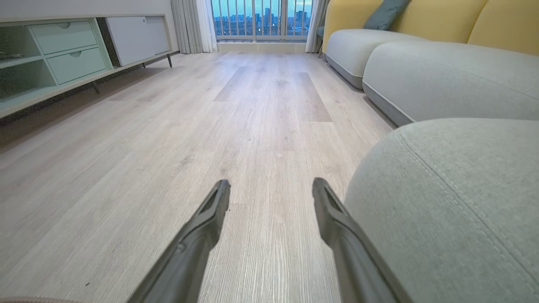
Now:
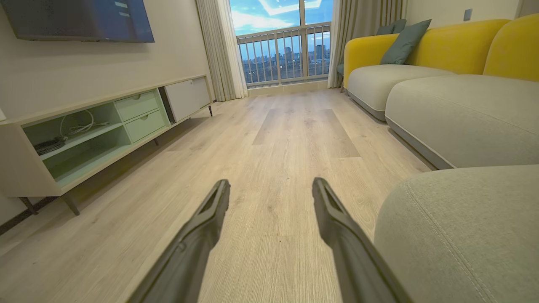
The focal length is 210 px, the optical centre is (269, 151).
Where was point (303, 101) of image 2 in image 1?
[277, 62]
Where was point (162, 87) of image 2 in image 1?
[102, 18]
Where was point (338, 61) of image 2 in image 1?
[319, 23]
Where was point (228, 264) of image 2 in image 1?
[158, 237]
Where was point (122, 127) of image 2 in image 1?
[42, 62]
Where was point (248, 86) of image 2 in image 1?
[218, 39]
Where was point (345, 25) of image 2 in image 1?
out of view
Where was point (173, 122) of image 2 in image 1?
[118, 65]
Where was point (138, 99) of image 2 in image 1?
[67, 28]
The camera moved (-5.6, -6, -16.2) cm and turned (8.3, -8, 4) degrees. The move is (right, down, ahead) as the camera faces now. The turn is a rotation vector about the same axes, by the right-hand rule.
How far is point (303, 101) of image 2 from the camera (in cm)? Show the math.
In image 1: (277, 62)
Lens distortion: small
Corrected for the turn = (277, 62) rotated by (-8.3, 8, -4) degrees = (301, 94)
Disparity in y = 94 - 101 = -7 px, too small to triangulate
Depth: about 283.6 cm
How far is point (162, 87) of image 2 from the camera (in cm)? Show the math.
In image 1: (102, 18)
Lens distortion: too large to triangulate
Depth: about 173.8 cm
